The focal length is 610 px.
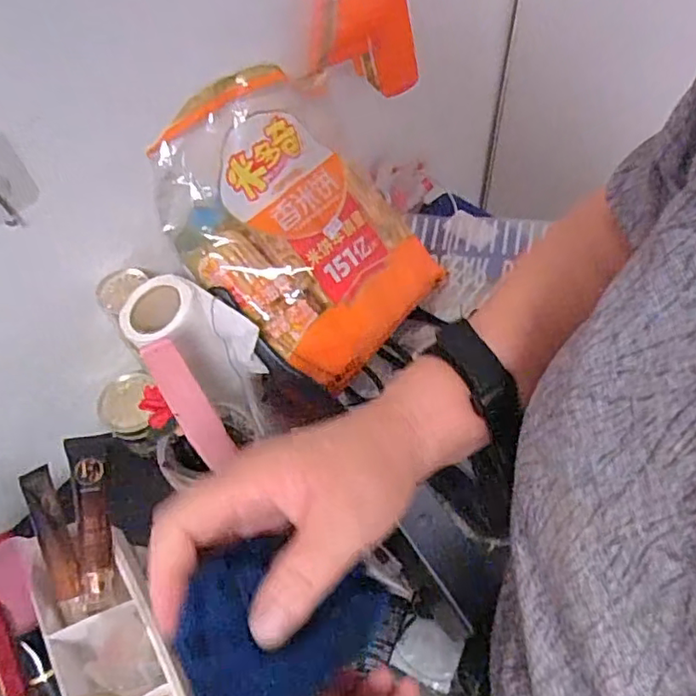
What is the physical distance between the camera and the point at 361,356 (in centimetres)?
61.5

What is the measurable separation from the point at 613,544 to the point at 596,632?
0.097ft

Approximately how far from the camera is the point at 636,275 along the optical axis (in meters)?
0.216

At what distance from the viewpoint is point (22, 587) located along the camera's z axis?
421 millimetres

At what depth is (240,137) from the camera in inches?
22.64

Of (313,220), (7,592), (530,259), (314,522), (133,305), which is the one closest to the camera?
(314,522)

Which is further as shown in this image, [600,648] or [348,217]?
[348,217]

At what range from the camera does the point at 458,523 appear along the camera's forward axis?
1.696ft

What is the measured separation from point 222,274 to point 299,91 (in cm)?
20.8

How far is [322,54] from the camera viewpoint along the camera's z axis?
1.971ft

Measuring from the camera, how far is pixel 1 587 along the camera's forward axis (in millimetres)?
415

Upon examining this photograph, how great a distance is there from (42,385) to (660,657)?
2.022 feet

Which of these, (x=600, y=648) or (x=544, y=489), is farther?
(x=544, y=489)

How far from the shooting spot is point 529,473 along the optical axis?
0.235m

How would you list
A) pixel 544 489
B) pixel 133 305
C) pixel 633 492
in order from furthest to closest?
1. pixel 133 305
2. pixel 544 489
3. pixel 633 492

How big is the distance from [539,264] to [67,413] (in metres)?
0.547

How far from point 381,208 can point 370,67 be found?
0.152 meters

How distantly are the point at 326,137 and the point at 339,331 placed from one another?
247mm

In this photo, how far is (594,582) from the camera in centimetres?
19.4

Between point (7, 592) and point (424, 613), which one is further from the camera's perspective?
point (424, 613)

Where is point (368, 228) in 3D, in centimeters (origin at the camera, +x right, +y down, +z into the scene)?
(2.2, -12.3, 62.4)

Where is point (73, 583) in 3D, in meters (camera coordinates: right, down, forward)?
(-0.190, 0.163, 0.436)

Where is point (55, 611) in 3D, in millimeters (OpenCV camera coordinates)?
(-198, 178, 426)
